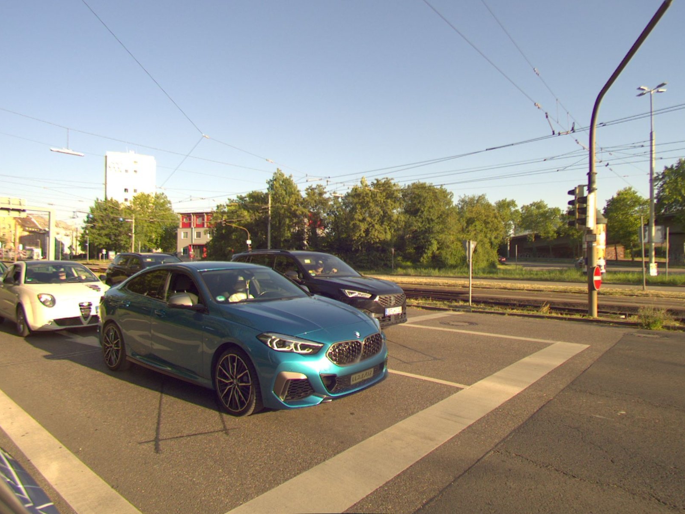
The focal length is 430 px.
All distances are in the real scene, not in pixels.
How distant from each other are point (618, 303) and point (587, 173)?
6659 millimetres

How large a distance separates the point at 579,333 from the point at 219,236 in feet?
241

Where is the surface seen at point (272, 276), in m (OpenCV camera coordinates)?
(-0.95, 0.25, 5.82)

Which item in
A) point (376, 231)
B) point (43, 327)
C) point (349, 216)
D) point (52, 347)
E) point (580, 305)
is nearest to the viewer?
point (52, 347)

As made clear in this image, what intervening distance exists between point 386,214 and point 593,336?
45281 mm

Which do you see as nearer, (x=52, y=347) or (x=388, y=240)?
(x=52, y=347)

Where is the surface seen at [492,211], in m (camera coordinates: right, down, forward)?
(23.28, -6.86, 65.67)

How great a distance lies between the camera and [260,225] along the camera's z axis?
68042 millimetres

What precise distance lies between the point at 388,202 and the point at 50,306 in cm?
4498

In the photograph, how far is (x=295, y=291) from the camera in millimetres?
5548

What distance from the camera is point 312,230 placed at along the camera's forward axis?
202 feet

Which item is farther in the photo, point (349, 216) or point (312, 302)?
point (349, 216)

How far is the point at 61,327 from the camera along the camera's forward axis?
815 cm

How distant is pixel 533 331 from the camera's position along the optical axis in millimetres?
8704

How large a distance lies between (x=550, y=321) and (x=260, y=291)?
26.1 feet

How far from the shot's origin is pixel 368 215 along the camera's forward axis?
2109 inches

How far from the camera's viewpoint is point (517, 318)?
35.7 feet

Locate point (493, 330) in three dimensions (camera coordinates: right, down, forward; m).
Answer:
(3.12, 1.48, 8.80)

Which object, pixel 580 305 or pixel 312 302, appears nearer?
pixel 312 302

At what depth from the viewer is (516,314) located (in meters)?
11.4

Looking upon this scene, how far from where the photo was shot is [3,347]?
7.28 m

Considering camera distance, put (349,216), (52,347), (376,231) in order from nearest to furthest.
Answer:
(52,347) < (376,231) < (349,216)

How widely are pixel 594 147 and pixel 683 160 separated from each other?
6672 cm
